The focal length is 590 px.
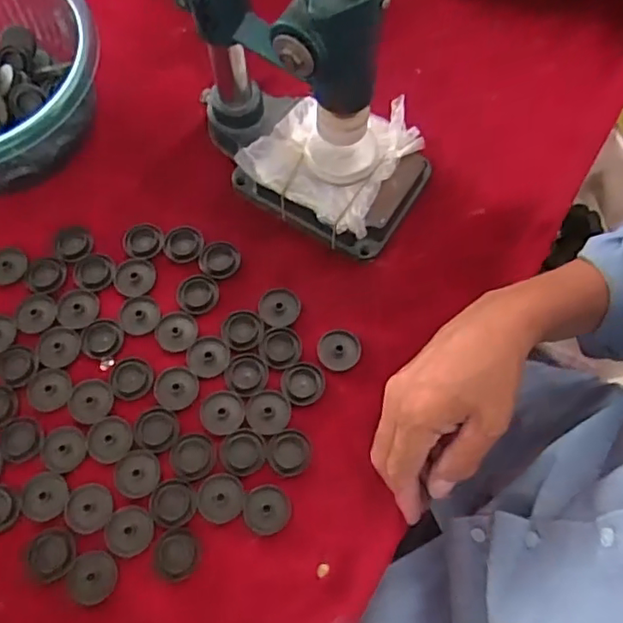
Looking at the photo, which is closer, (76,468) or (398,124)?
(76,468)

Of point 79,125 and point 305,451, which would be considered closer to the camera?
point 305,451

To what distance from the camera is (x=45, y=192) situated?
503 mm

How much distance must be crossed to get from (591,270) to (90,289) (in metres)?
0.382

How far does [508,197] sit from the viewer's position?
52.3 cm

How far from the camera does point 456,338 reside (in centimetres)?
37.7

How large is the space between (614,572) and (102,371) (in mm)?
369

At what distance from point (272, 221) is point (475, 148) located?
20.2 centimetres

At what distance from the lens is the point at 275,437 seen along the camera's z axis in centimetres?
43.9

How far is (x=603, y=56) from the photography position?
23.73 inches

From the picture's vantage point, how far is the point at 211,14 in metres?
0.398

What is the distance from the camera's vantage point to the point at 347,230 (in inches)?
18.67

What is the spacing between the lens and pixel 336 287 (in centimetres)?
48.7

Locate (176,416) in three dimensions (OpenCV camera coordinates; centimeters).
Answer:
(-10.2, 8.0, 44.5)

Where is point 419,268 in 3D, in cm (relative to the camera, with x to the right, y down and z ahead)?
(9.1, -3.7, 49.8)

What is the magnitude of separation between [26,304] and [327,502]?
11.28 inches

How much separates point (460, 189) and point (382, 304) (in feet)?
0.437

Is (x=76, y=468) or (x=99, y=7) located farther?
(x=99, y=7)

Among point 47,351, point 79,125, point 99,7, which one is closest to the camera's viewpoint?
point 47,351

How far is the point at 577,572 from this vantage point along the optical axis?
0.349m

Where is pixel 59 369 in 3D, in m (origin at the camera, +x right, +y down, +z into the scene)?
(-0.196, 0.045, 0.458)

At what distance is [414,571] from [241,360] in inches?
10.36

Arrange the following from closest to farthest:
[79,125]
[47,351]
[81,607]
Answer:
[81,607], [47,351], [79,125]
